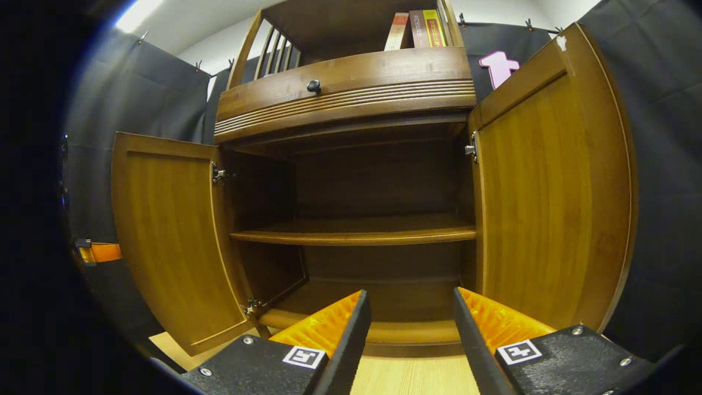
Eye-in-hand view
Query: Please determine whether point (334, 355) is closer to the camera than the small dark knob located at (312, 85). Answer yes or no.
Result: Yes.
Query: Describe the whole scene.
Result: A brown wooden cabinet stands with both of its doors open, showing empty shelves inside. Above the shelves is a closed drawer, and a few books stand in the open space on top. Dark sheets hang around the cabinet, and two gripper fingers with orange parts reach in from the bottom.
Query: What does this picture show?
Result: It shows an open, empty wooden cabinet with a drawer and some books above it, seen from behind a gripper's two fingers.
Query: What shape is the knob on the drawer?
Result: Round
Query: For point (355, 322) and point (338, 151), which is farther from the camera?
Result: Point (338, 151).
